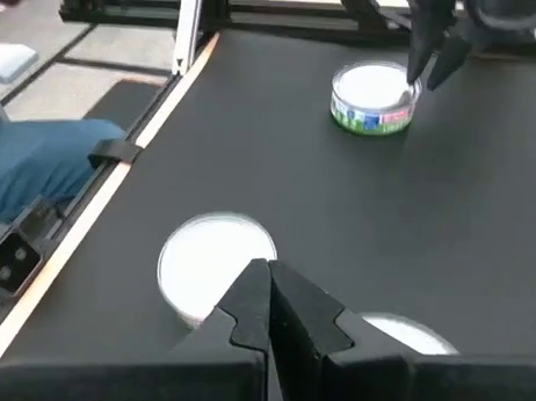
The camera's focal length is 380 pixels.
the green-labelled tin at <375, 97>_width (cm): 8.0
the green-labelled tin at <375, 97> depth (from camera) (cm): 36.5
